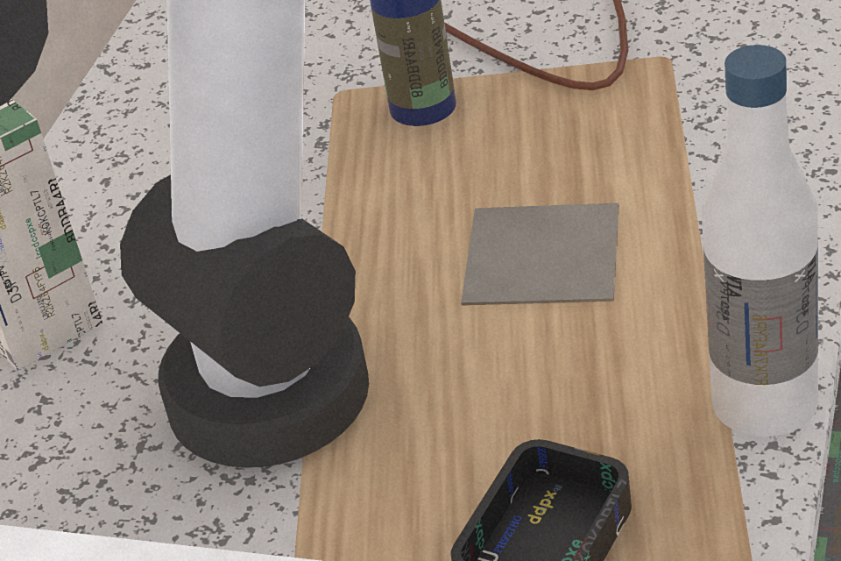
Input: What is the true 3D distance from the tile located at 542,254 to the bottle located at 760,259? Round it.
Output: 25 cm
Input: I'd like the distance from the camera to the bottle located at 760,259. Round it.
Output: 98 cm
Input: How far does the point at 72,104 lie from the point of view of this shot? Round it.
Output: 142 cm
Input: What is the distance between the camera and the point at 784,465? Round it.
Output: 104 cm
Input: Work out how far the point at 715,317 is from the point at 406,244. Round it.
Output: 27 cm
Input: What's the distance from my viewpoint to the tile located at 542,254? Round it.
Output: 121 cm
Input: Estimate how far from the lens the point at 175,351 is. Round it.
Output: 113 cm
